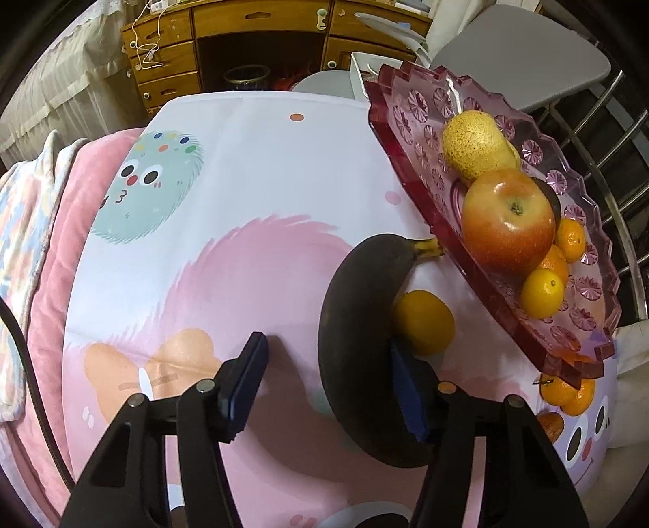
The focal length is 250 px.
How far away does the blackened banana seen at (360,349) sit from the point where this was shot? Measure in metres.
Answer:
0.105 m
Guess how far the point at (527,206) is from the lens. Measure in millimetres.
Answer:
103 mm
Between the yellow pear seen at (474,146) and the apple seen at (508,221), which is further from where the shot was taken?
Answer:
the yellow pear
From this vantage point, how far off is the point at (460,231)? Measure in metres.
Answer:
0.165 m
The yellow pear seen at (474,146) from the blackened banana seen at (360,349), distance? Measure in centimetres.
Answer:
14.9 cm
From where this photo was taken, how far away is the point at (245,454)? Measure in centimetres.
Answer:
10.3 cm
